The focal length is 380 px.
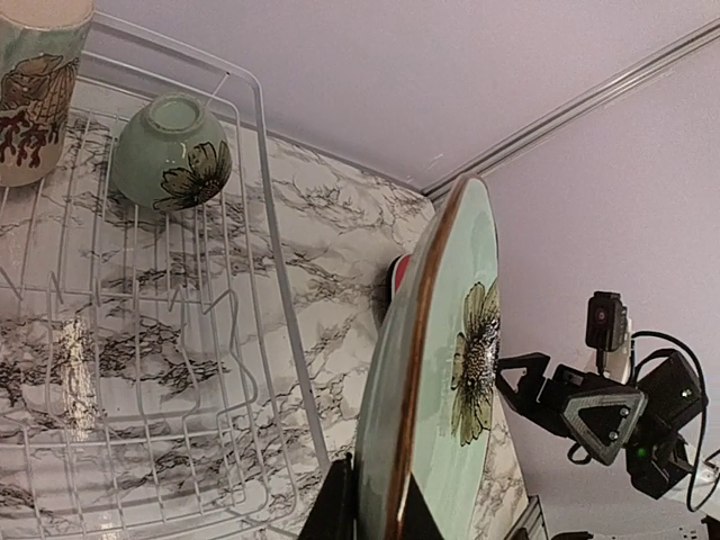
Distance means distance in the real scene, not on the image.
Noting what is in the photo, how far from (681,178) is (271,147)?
0.724 meters

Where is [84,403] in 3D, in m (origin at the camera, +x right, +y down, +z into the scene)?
(-0.209, 0.093, 0.217)

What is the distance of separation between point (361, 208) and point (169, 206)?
14.00 inches

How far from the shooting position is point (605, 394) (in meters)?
0.243

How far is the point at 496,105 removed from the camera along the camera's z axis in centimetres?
61.9

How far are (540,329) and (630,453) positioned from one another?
41.8 centimetres

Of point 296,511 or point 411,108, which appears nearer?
point 296,511

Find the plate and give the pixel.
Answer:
[432,372]

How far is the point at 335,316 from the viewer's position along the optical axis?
461 millimetres

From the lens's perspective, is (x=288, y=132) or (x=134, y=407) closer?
(x=134, y=407)

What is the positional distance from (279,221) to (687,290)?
2.292 ft

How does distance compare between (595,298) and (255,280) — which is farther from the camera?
(255,280)

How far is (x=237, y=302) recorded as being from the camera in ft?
1.193

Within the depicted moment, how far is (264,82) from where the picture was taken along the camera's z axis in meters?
0.441

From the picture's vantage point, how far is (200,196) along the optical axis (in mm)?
307

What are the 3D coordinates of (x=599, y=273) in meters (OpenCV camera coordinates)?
(0.446, -0.007, 0.638)

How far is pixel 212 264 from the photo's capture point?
35.8cm

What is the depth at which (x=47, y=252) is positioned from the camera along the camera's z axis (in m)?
0.233
